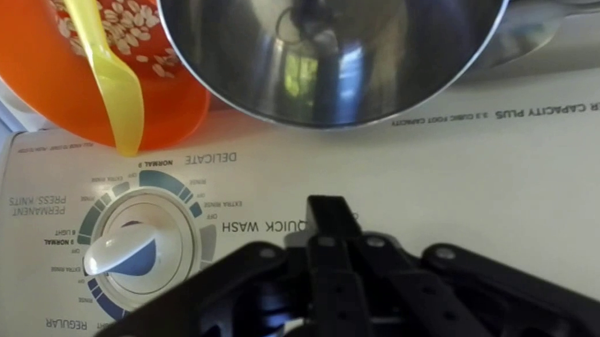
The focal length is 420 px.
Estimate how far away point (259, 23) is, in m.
0.18
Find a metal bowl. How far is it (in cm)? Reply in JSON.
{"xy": [325, 48], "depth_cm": 18.1}
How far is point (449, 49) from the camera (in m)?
0.16
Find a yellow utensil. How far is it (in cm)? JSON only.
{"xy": [117, 80], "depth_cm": 21.0}
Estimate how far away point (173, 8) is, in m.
0.16
